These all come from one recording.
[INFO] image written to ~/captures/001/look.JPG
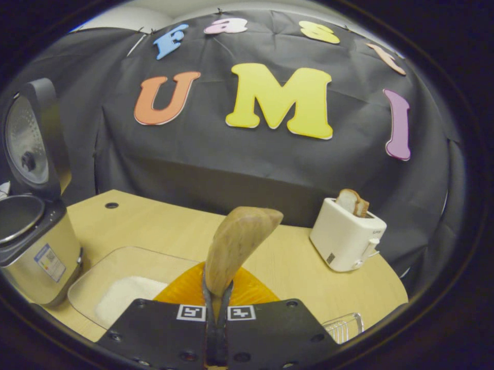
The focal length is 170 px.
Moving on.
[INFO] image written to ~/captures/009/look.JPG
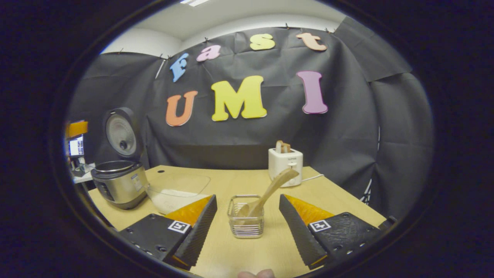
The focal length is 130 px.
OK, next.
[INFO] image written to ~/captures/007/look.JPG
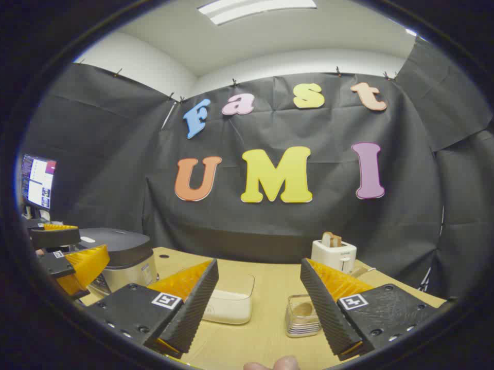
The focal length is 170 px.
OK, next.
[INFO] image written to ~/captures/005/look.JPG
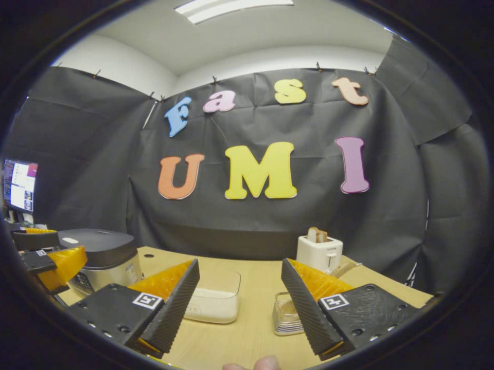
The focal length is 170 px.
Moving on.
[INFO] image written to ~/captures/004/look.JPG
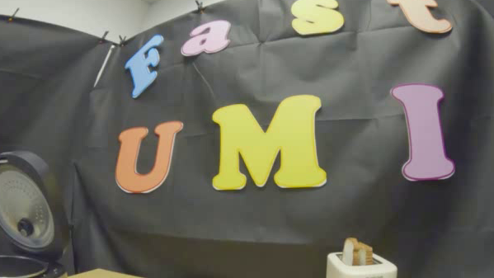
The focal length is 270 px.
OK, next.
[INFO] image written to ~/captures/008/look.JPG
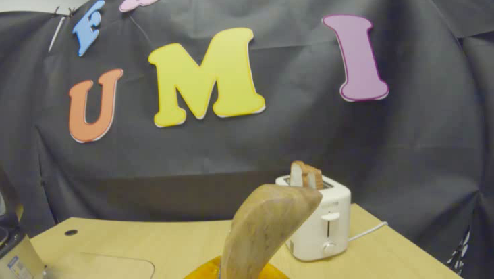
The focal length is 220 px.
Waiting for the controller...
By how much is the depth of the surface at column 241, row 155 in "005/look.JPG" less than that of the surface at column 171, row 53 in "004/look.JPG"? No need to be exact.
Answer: 338 mm
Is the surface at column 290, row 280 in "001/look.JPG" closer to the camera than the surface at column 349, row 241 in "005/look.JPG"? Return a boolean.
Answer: true
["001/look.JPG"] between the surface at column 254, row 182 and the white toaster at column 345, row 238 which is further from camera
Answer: the surface at column 254, row 182
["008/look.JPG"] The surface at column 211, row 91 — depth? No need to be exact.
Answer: 635 mm
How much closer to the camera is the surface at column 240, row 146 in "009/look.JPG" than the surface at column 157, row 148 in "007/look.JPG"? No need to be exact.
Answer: 427 mm
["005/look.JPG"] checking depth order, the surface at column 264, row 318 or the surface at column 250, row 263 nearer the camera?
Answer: the surface at column 264, row 318
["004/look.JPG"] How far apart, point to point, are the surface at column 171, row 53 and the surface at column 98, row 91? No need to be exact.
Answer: 443 mm
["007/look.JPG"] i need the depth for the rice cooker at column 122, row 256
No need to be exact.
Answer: 241 mm
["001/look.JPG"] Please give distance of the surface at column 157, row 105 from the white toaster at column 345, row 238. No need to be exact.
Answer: 872 mm
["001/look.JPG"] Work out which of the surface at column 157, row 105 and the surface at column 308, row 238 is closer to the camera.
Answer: the surface at column 308, row 238
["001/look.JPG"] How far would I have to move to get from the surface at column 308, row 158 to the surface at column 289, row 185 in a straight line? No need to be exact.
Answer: 118 mm
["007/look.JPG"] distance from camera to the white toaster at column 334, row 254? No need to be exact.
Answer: 459 mm
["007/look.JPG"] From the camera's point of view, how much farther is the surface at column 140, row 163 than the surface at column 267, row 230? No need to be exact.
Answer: 301 mm
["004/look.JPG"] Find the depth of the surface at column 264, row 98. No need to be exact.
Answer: 878 mm
